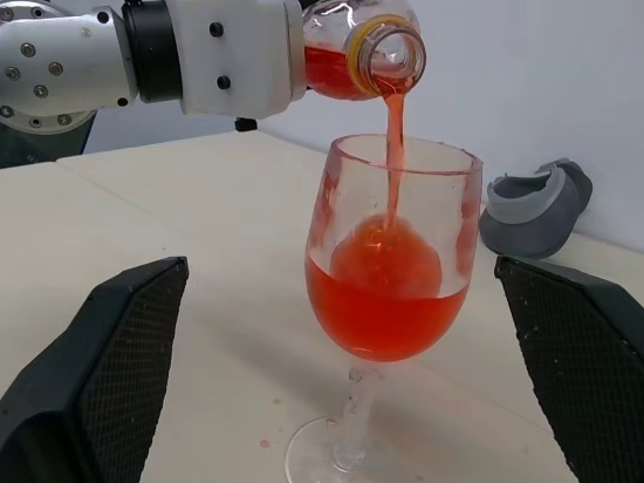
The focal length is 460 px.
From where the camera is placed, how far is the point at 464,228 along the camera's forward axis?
0.179 metres

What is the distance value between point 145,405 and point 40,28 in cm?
18.1

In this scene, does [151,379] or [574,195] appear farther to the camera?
[574,195]

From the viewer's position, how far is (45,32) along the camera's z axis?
18.4cm

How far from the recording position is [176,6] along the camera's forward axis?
0.174 m

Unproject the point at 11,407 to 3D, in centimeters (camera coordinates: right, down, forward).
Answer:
(-3.8, 2.0, 5.4)

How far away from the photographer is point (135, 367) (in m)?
0.071

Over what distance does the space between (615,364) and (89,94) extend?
0.692 ft

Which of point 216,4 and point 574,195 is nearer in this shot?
point 216,4

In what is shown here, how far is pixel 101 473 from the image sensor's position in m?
0.061

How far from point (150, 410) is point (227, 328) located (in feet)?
0.928

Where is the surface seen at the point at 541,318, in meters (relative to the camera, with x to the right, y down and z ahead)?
(0.041, 0.014, 0.088)

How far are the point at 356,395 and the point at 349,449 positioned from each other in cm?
4.4

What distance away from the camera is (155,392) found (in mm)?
81

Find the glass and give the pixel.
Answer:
(390, 298)

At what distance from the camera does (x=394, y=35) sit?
17.8 cm

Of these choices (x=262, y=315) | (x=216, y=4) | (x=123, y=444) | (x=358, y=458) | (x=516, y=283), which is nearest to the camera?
(x=123, y=444)

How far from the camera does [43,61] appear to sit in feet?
0.608
